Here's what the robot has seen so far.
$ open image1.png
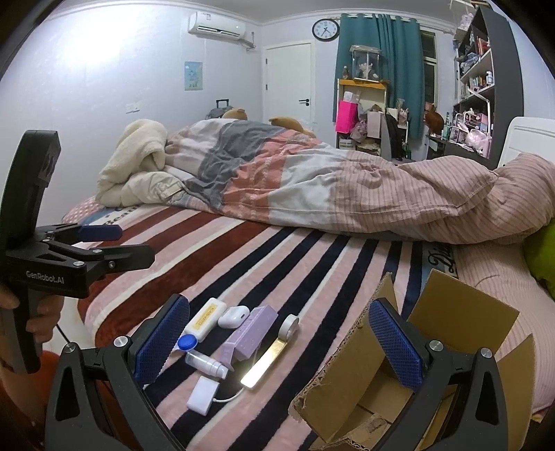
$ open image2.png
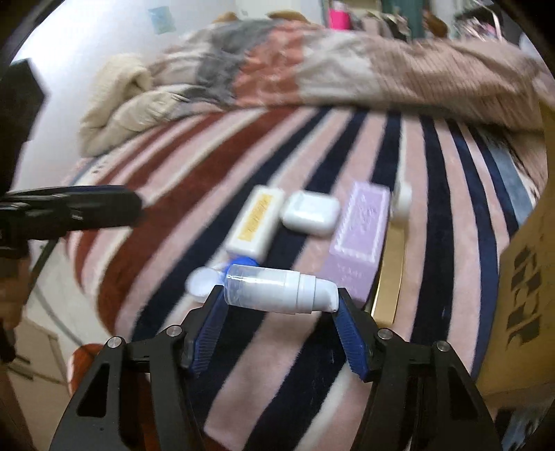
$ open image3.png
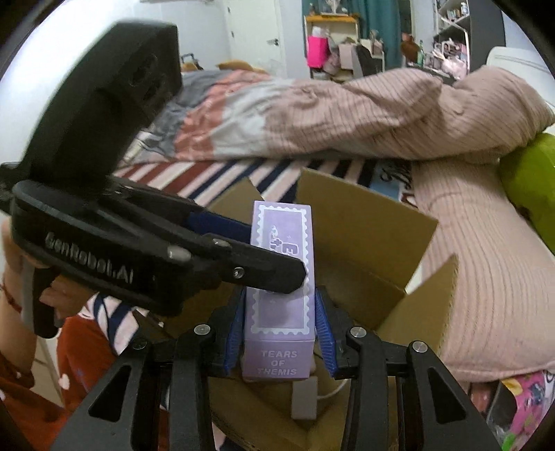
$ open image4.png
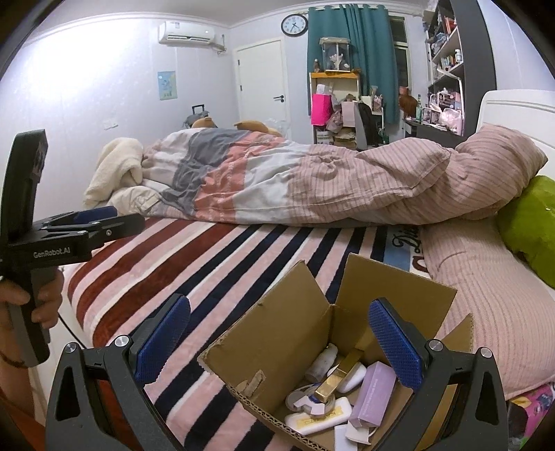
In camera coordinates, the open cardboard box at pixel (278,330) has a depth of 18.9 cm.
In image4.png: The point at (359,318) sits 22.2 cm from the camera.
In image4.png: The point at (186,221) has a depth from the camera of 64.6 cm.
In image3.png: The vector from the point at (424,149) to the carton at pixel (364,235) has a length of 34.9 cm.
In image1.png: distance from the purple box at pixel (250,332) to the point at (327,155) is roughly 53.8 cm
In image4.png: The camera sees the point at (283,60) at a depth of 230.3 cm.
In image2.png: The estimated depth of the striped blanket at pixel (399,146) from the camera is 25.5 cm.
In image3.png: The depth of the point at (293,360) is 9.3 cm.
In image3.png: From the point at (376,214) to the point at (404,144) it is 34.5 cm.
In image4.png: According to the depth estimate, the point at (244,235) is 56.9 cm from the camera.
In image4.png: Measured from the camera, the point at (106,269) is 45.3 cm away.
